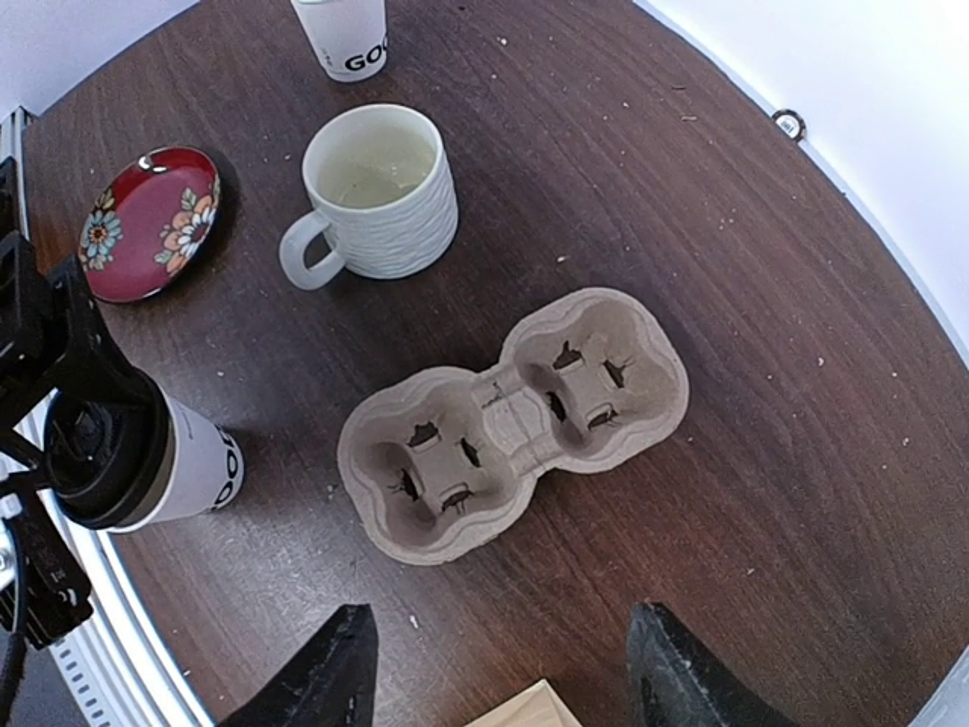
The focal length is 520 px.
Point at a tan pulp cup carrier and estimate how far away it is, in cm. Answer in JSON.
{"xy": [445, 453], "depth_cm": 33.0}
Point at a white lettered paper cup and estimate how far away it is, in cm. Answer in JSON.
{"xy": [344, 29], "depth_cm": 35.7}
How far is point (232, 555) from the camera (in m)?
0.309
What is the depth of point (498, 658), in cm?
29.5
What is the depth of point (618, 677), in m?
0.290
